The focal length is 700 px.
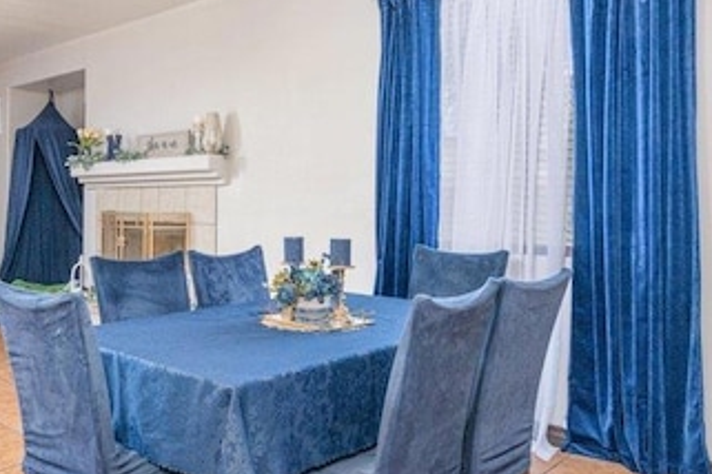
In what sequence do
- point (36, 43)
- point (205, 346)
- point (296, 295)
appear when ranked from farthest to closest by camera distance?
point (36, 43) → point (296, 295) → point (205, 346)

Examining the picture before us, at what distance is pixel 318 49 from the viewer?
443 centimetres

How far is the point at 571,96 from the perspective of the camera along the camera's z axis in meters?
3.54

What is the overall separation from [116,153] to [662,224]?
4.02 meters

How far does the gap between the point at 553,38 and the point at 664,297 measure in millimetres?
1286

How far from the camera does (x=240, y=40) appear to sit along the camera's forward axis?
15.8ft

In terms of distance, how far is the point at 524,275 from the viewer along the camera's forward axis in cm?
365

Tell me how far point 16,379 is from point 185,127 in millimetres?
3576

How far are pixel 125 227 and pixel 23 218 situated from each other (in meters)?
1.33

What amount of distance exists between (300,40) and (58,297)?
127 inches

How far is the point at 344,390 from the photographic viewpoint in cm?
208

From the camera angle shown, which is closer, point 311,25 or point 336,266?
point 336,266

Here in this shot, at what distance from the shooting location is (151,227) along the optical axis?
5.47 meters

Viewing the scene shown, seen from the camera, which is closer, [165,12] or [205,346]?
[205,346]

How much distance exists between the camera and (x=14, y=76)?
6.83 m

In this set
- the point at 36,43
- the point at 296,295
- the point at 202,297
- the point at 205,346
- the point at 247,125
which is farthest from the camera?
the point at 36,43

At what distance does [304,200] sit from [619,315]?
1935 millimetres

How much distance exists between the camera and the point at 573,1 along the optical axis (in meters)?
3.47

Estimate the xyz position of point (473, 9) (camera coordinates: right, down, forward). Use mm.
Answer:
(585, -1188, 3763)

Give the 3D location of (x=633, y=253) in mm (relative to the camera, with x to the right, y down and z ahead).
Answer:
(1173, 65, 3347)

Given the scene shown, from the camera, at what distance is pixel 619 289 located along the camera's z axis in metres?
3.39

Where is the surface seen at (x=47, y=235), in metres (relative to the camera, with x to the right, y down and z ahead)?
(-2.98, 0.00, 6.31)

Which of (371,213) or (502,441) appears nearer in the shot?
(502,441)
